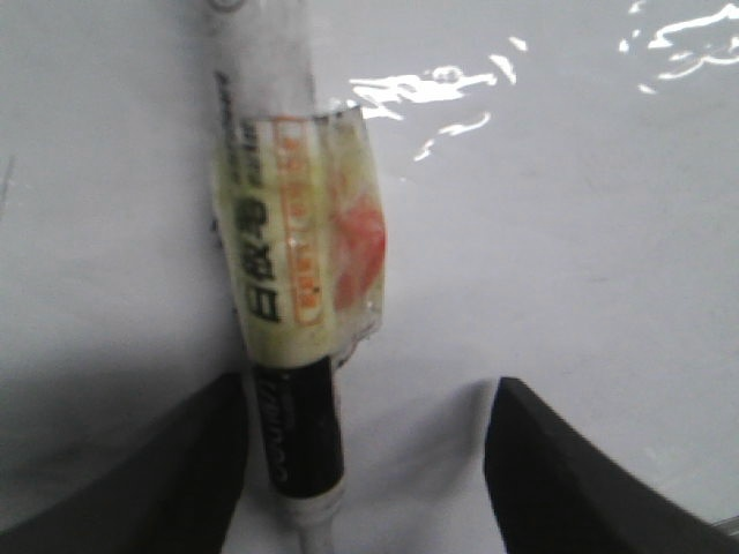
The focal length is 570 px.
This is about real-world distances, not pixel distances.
d(the point at (x=44, y=307), the point at (x=143, y=113)) = 0.042 m
deeper of the point at (x=143, y=113) and the point at (x=569, y=420) = The point at (x=569, y=420)
d(the point at (x=14, y=98), the point at (x=66, y=30)) = 0.015 m
